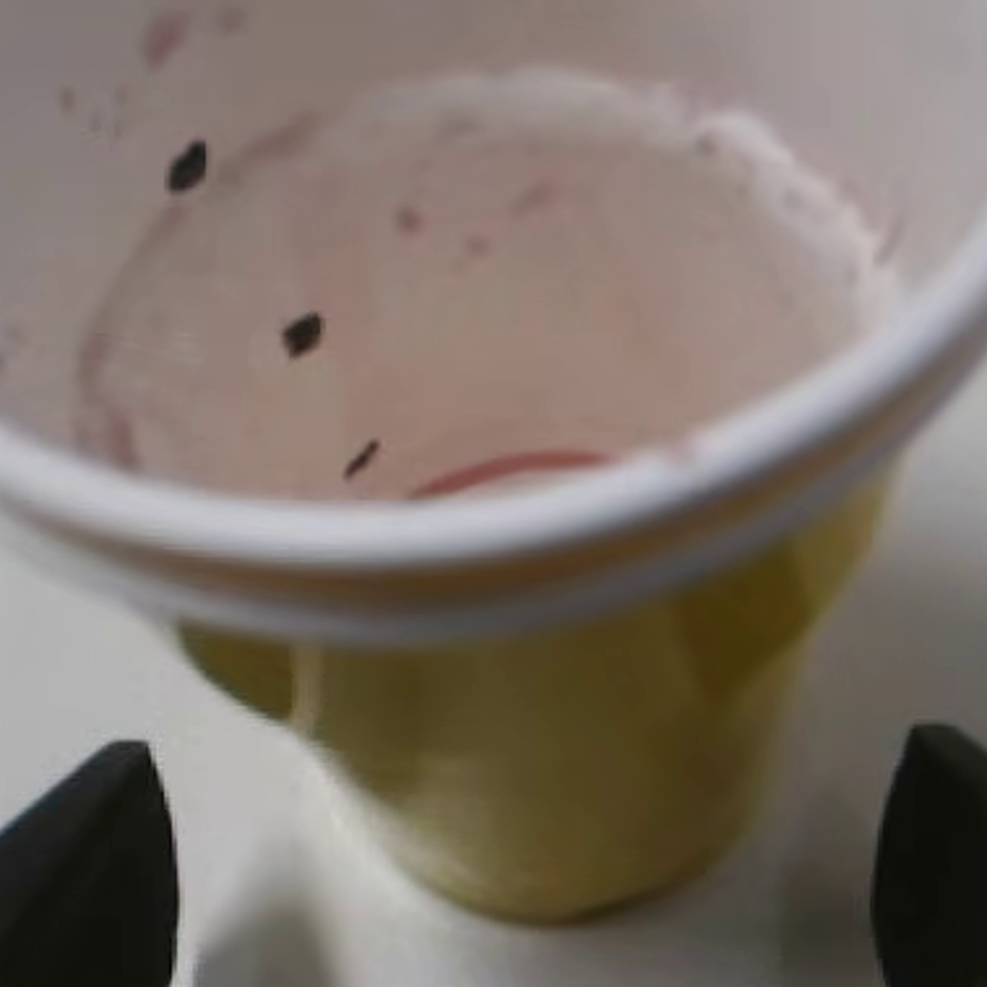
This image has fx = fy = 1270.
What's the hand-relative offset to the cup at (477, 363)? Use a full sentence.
I can touch the cup at (477, 363) with my fingertips by moving 0.5cm to the left, 4.1cm up and 2.3cm forward.
